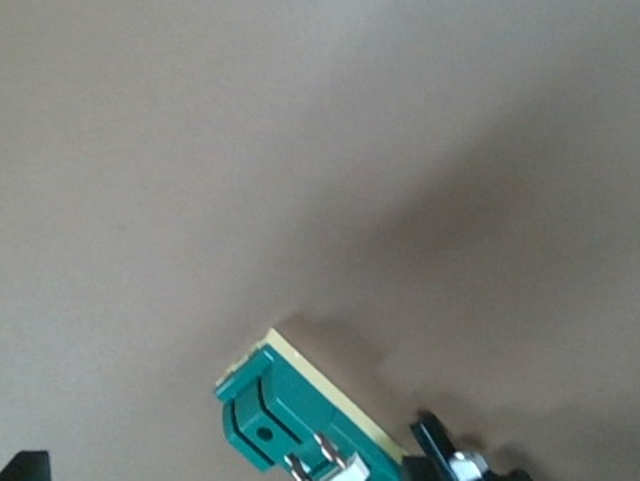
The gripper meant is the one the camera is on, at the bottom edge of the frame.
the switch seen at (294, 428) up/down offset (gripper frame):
5 centimetres down
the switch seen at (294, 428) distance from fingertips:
17 centimetres
